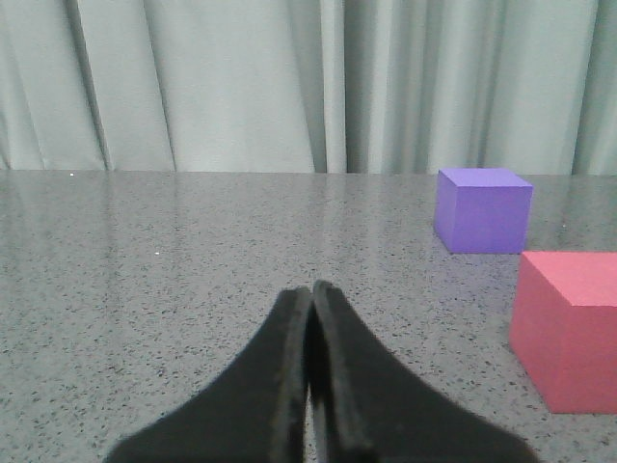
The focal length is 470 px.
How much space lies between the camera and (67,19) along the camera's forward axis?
1.990 feet

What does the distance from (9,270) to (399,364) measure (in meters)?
0.39

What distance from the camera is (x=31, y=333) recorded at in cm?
29.3

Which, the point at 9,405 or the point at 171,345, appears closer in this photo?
the point at 9,405

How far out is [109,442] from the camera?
0.694 feet

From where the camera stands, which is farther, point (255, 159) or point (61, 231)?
point (255, 159)

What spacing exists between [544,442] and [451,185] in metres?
0.23

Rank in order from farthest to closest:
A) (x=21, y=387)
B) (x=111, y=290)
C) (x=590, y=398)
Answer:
(x=111, y=290) > (x=21, y=387) > (x=590, y=398)

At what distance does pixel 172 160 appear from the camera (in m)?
0.67

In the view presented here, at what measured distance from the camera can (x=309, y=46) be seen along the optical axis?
0.62 m

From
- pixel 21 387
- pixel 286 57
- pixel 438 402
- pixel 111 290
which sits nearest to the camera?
pixel 438 402

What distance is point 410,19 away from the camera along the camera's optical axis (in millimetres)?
612

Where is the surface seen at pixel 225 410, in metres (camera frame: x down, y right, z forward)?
(0.028, -0.012, 0.066)

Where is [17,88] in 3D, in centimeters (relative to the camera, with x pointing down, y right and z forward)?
(-16.3, -39.1, 64.0)

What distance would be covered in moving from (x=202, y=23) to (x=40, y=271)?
0.38m

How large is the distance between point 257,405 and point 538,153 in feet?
2.21

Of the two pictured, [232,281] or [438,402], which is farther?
[232,281]

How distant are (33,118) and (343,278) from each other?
20.47 inches

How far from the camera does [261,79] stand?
624 mm

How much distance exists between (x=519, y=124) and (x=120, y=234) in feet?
1.71

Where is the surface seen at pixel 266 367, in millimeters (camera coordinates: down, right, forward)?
(26, -7, 79)

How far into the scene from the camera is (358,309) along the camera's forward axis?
317mm

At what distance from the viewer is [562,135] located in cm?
63.4
